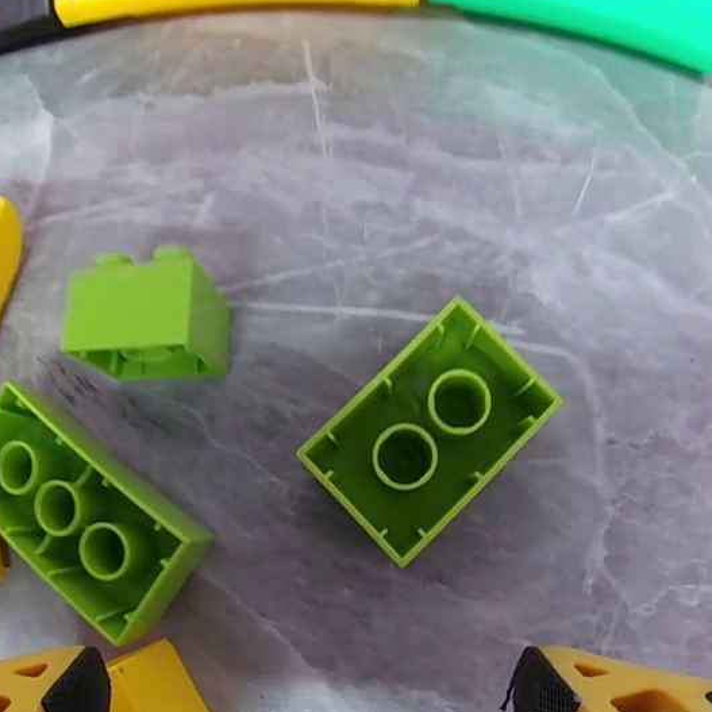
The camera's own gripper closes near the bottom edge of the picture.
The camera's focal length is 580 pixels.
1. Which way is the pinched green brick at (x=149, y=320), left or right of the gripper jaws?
Left
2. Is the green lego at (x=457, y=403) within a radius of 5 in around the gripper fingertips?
Yep
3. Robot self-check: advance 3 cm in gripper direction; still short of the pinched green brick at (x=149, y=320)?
Yep
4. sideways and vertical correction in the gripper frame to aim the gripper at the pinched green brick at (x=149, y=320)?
1.4 in left, 1.8 in up
